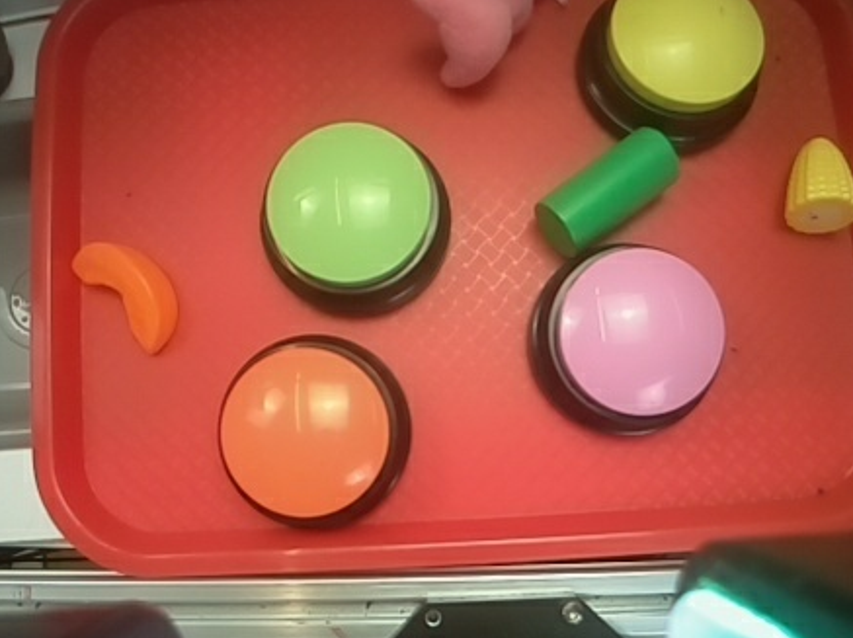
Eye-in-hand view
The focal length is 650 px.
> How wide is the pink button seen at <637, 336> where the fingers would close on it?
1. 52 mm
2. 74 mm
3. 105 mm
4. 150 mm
2.
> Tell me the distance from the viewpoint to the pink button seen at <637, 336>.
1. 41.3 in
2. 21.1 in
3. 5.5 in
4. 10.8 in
4.
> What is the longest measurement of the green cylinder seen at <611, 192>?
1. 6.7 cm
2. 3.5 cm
1.
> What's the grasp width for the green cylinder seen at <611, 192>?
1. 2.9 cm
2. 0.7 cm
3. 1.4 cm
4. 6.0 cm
1.
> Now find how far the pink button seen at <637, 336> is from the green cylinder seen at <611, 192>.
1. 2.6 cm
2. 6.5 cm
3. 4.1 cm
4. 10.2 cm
2.
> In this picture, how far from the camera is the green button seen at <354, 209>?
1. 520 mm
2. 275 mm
2.
